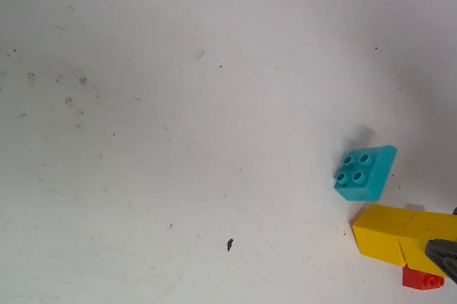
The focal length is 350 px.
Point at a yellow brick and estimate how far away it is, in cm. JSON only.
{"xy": [383, 221], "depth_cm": 29.0}
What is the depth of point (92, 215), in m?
0.207
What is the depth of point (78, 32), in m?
0.204
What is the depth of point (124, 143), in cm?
21.7
